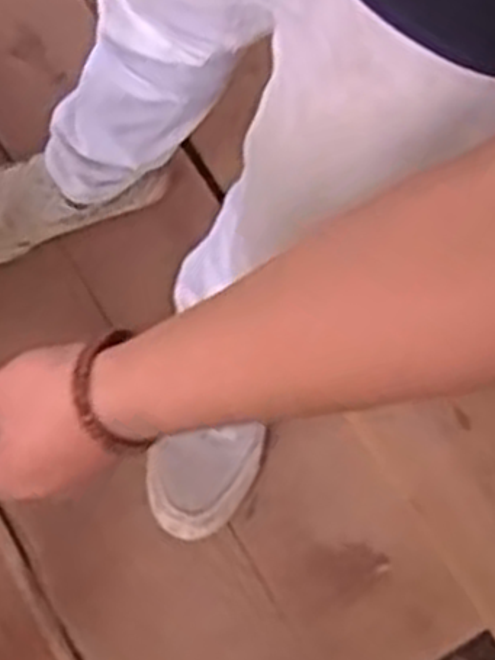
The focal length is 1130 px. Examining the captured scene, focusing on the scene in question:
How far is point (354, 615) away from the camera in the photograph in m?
1.150

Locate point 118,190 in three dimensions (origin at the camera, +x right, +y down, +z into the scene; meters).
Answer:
(-0.135, -0.146, 1.163)

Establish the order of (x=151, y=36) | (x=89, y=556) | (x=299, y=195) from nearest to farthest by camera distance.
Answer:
(x=299, y=195) < (x=151, y=36) < (x=89, y=556)

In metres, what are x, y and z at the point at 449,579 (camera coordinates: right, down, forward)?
(0.196, 0.243, 1.173)

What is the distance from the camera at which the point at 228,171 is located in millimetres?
1270

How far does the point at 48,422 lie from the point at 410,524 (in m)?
0.708

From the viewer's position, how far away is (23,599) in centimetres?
109.9

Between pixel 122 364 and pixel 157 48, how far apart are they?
0.412m

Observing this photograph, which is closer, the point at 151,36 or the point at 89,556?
the point at 151,36

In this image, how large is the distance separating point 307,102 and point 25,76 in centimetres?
73.0

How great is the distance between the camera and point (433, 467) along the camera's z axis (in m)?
1.208

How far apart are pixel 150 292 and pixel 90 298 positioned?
6.6cm

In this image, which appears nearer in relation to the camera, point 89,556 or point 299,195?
point 299,195

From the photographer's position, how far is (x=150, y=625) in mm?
1114

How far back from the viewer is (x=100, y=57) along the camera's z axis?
38.68 inches

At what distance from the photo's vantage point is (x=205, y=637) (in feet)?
3.648

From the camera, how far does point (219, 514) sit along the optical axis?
1.142 metres

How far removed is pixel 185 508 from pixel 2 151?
46.4 centimetres

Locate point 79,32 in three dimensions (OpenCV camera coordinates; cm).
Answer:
(-20.8, -36.9, 135.8)

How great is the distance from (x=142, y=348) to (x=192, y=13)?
14.68 inches

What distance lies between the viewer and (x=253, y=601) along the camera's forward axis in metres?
1.140

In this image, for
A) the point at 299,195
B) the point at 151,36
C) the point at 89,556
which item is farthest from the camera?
the point at 89,556

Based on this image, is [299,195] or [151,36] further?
[151,36]
